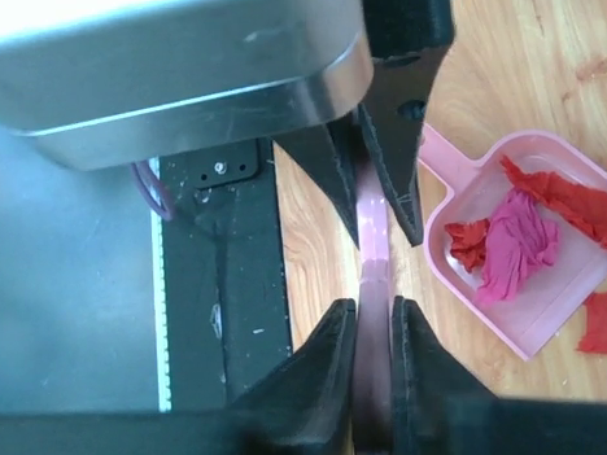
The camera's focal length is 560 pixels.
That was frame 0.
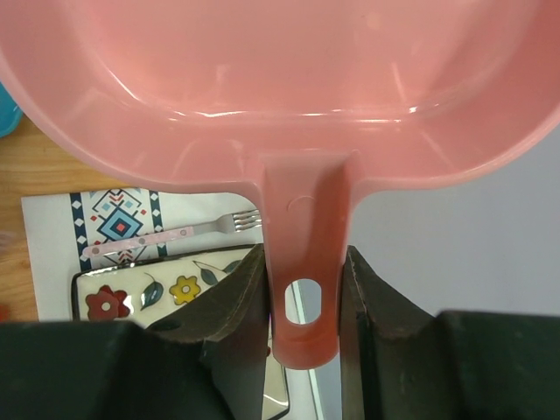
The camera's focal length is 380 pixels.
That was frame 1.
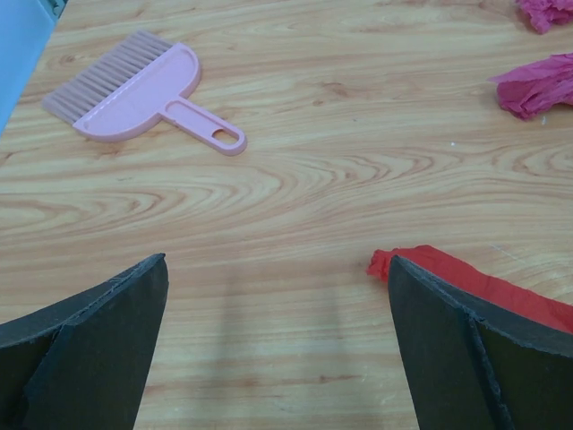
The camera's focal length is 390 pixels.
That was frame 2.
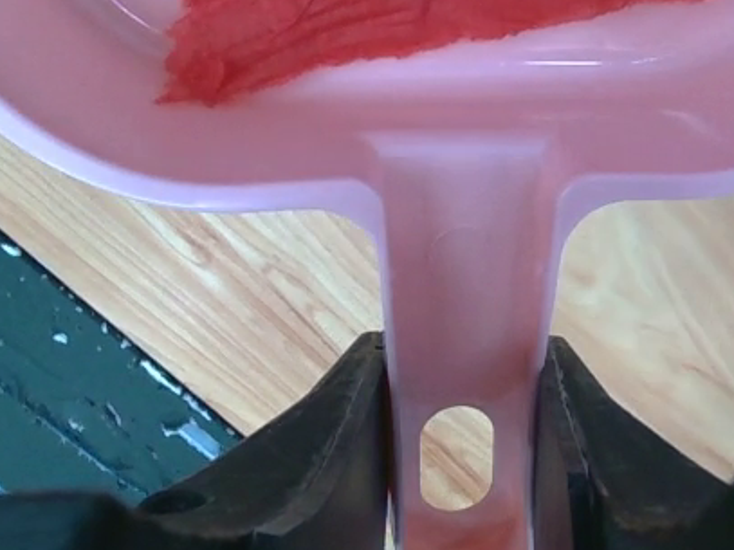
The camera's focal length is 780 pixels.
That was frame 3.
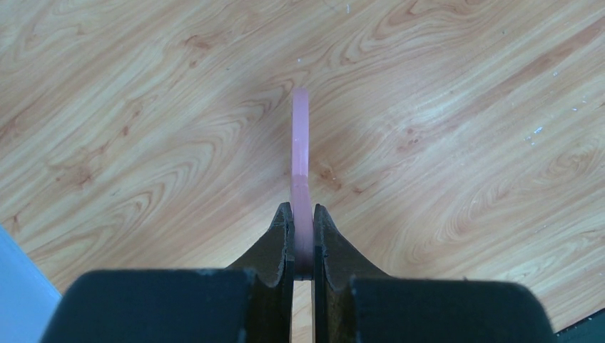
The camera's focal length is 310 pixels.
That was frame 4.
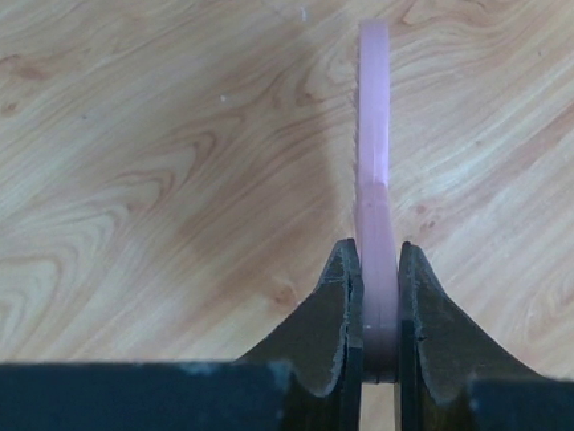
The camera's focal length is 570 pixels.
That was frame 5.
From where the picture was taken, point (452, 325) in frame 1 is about 3 cm away.
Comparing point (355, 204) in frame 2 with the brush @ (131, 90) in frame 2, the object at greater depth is the brush @ (131, 90) in frame 2.
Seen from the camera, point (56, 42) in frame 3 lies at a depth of 11 cm.
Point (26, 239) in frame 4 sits 33 cm from the camera.
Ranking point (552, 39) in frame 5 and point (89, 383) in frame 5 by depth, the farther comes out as point (552, 39) in frame 5.
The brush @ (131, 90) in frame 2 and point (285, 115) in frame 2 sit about 14 cm from each other.
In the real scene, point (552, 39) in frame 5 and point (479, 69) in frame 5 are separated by 5 cm, point to point.
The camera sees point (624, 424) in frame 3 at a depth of 9 cm.
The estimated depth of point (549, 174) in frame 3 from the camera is 10 cm.
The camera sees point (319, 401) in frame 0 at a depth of 8 cm.
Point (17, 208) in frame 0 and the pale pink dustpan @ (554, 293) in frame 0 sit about 55 cm from each other.
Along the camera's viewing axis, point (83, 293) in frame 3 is 34 cm out.
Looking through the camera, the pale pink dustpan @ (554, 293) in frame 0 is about 40 cm away.
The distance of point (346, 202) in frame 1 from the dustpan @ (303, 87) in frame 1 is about 4 cm.
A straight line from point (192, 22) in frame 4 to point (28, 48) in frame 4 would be 16 cm long.
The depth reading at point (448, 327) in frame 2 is 10 cm.
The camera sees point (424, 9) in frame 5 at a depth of 32 cm.
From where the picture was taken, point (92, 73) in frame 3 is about 11 cm away.
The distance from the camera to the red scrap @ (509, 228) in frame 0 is 40 cm.
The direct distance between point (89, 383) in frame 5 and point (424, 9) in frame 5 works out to 33 cm.
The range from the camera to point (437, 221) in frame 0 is 42 cm.
